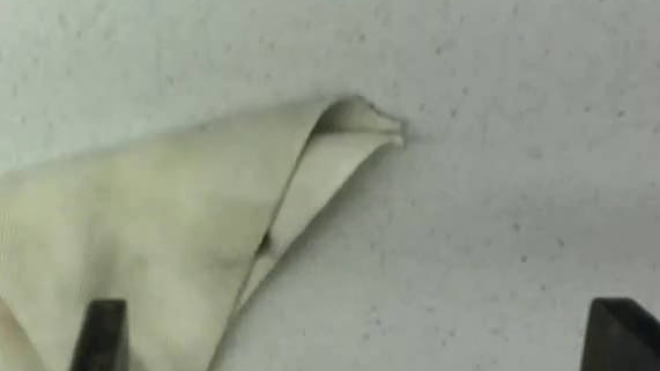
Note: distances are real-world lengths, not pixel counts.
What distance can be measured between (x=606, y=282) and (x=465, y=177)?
0.278ft

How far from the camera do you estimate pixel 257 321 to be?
1.355 feet

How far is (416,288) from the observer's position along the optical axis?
406mm

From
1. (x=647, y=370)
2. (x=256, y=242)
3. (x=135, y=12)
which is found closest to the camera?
(x=647, y=370)

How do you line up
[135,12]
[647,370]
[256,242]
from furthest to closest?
1. [256,242]
2. [135,12]
3. [647,370]

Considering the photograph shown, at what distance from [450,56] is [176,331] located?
6.98 inches

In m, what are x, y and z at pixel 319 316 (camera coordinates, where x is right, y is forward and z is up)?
(-0.006, 0.412, -0.063)

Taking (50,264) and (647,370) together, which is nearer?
(647,370)

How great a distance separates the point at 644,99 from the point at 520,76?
0.166 ft

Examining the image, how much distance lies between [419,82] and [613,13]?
76 millimetres

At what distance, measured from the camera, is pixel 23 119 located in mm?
363

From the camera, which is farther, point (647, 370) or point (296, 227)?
point (296, 227)

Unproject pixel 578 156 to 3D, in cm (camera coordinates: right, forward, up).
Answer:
(10.2, 37.8, 1.2)

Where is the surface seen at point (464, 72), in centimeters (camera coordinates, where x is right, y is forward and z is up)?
(5.3, 36.0, 4.6)

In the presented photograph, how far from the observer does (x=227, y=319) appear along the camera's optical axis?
1.303 ft

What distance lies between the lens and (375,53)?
0.355 m

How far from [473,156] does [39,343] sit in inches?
8.99

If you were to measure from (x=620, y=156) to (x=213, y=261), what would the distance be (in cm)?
17.8

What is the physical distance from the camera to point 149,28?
34.7cm

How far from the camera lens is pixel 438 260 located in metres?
0.400

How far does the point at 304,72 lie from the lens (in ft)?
1.173

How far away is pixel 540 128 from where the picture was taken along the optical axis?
372 mm

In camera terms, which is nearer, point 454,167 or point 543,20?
point 543,20
